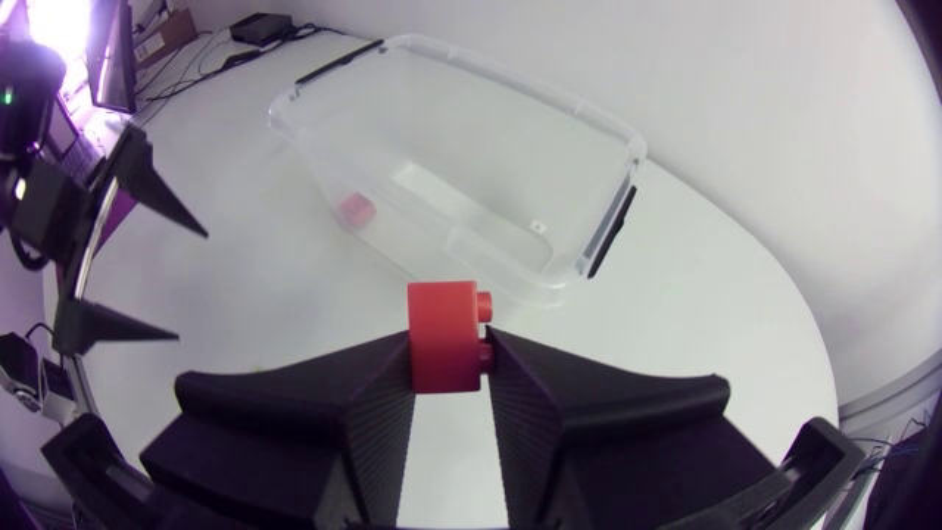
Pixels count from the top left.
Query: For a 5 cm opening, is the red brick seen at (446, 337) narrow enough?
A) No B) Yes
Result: B)
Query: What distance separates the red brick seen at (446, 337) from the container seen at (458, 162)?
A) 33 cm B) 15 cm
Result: A)
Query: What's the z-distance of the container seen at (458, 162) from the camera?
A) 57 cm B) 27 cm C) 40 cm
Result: C)
